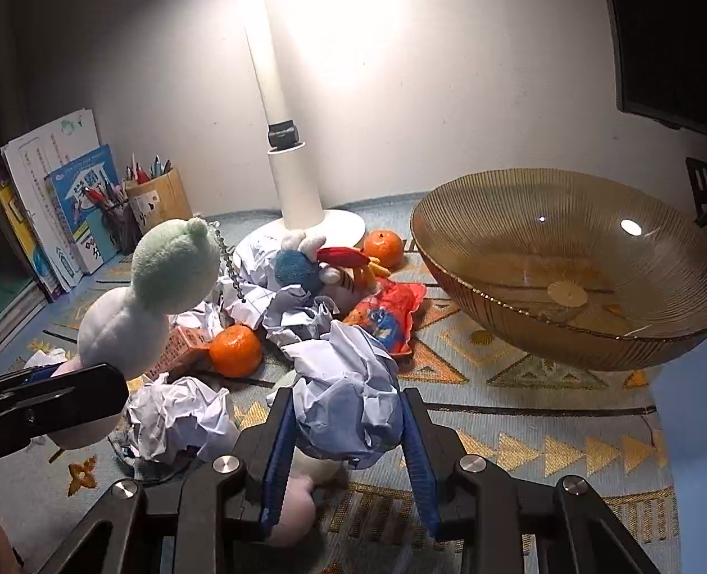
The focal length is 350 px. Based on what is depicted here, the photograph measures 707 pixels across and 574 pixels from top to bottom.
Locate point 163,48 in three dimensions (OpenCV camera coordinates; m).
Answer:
(-0.291, -0.384, 0.387)

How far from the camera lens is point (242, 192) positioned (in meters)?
0.506

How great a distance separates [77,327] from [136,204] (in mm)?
208

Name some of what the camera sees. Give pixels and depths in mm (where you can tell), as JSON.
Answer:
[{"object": "crumpled white paper ball", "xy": [346, 395], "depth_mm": 100}, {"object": "ribbed amber glass bowl", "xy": [565, 260]}]

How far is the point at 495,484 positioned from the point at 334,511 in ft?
0.398

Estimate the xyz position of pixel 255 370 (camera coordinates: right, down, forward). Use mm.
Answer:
(-74, 63, 250)

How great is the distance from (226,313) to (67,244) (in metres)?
0.476

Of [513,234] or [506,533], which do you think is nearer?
[506,533]

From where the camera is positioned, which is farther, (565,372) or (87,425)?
(565,372)

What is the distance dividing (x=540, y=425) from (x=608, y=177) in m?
0.345

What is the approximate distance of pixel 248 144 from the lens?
0.456m

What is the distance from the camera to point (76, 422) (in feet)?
0.266

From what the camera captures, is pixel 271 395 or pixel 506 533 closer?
pixel 506 533

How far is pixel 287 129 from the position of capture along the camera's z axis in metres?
0.362

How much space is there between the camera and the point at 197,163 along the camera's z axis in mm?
496

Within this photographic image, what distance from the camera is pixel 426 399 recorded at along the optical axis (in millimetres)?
205

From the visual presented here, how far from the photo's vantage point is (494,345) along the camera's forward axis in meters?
0.233

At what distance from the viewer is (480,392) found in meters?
0.202
